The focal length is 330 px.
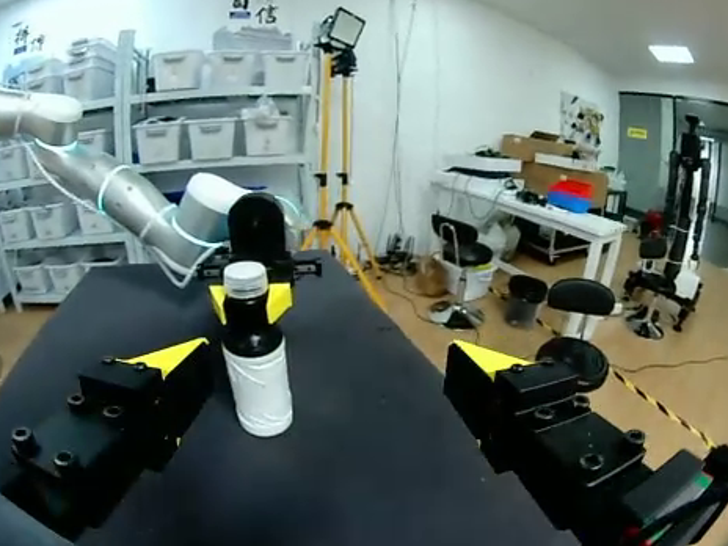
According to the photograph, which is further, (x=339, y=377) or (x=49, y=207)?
(x=49, y=207)

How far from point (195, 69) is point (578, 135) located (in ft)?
13.814

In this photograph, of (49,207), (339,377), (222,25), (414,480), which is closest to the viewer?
(414,480)

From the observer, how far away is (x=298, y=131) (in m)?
1.996

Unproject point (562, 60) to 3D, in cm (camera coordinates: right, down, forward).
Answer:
(250.3, -243.4, 284.8)

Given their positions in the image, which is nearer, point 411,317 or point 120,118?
point 120,118

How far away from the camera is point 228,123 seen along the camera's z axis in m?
1.537

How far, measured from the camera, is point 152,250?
482 millimetres

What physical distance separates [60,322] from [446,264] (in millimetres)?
2163

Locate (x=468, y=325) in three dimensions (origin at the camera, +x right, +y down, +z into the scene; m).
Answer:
(0.650, 0.335, 1.977)

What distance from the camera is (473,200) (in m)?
2.417

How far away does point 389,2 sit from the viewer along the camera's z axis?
202.1cm

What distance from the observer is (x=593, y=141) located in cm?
348.2

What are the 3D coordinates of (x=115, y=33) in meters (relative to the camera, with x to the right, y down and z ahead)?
(-1.770, -1.680, 1.384)

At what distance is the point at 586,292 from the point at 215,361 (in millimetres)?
1242

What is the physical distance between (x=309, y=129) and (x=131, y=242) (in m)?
1.263

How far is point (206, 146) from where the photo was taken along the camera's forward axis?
1554 mm

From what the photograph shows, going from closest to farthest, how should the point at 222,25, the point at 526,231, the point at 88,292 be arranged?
the point at 88,292, the point at 222,25, the point at 526,231

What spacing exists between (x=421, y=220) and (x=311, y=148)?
1348 mm

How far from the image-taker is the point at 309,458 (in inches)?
12.46

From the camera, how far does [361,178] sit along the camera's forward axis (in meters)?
2.518

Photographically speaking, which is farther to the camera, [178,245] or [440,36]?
[440,36]

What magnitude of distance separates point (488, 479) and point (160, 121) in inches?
79.05
